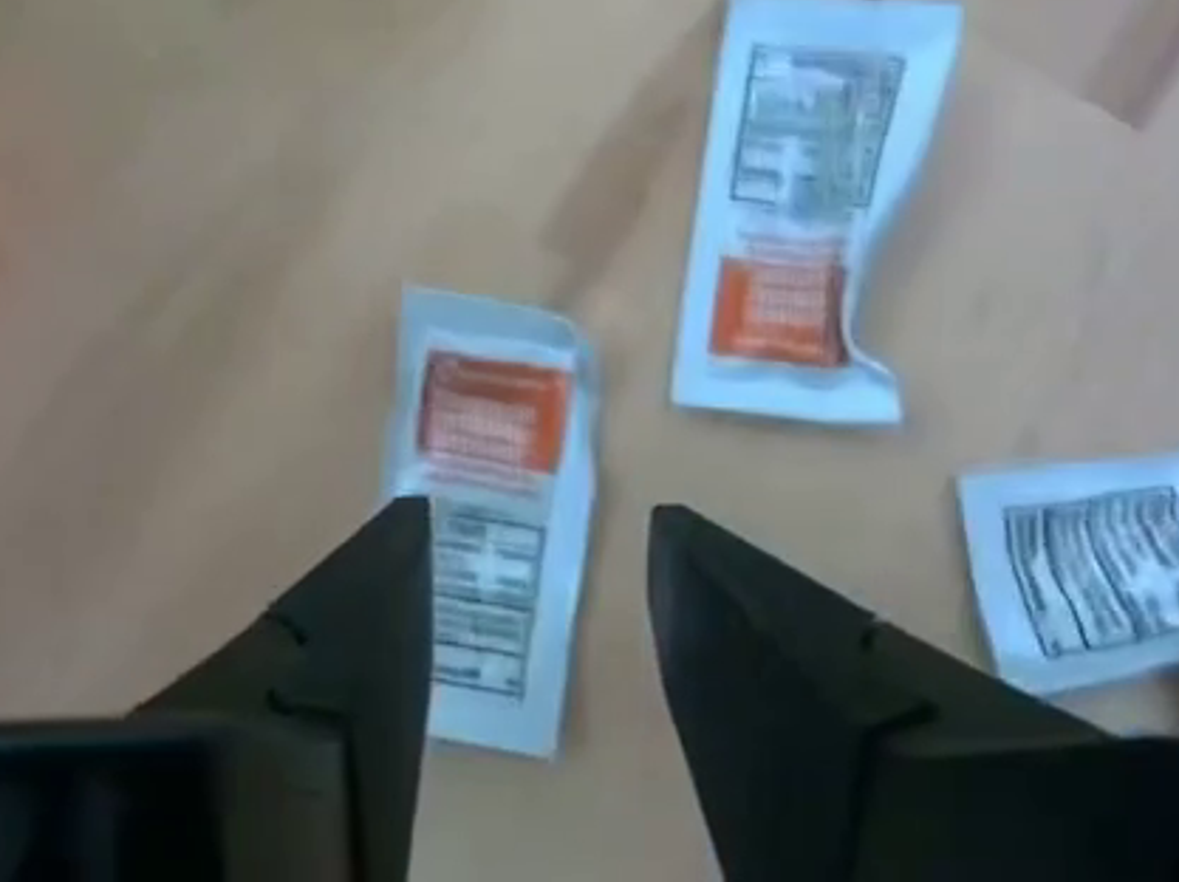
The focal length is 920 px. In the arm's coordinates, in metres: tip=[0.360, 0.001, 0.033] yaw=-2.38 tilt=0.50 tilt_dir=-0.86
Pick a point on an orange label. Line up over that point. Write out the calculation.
Orange label: at (493, 402)
Spot straight below the gripper: (531, 537)
Offset right in the picture ≈ -0.005 m
Offset up in the picture ≈ 0.020 m
Picture right, in the arm's axes = (cos(yaw), sin(yaw)) = (cos(-2.38), sin(-2.38)) = (-0.724, -0.690)
Picture up, in the arm's axes = (-sin(yaw), cos(yaw)) = (0.690, -0.724)
Move = offset right × picture right + offset up × picture up = -0.005 × (-0.724, -0.690) + 0.020 × (0.690, -0.724) = (0.017, -0.011) m
New position = tip + move = (0.360, 0.001) + (0.017, -0.011) = (0.377, -0.010) m
Distance to move = √(0.017² + (-0.011)²) = 0.02025 m
Lined up before the move (within 0.02 m)? 0.02025 ≥ 0.02, so no
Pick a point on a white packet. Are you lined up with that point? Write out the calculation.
White packet: at (838, 63)
Spot straight below the gripper: (531, 537)
Offset right in the picture ≈ 0.046 m
Offset up in the picture ≈ 0.070 m
Picture right, in the arm's axes = (cos(yaw), sin(yaw)) = (cos(-2.38), sin(-2.38)) = (-0.724, -0.690)
Picture up, in the arm's axes = (-sin(yaw), cos(yaw)) = (0.690, -0.724)
Move = offset right × picture right + offset up × picture up = 0.046 × (-0.724, -0.690) + 0.070 × (0.690, -0.724) = (0.015, -0.082) m
New position = tip + move = (0.360, 0.001) + (0.015, -0.082) = (0.375, -0.081) m
Distance to move = √(0.015² + (-0.082)²) = 0.083 m
Lined up (within 0.02 m)? 0.083 ≥ 0.02, so no
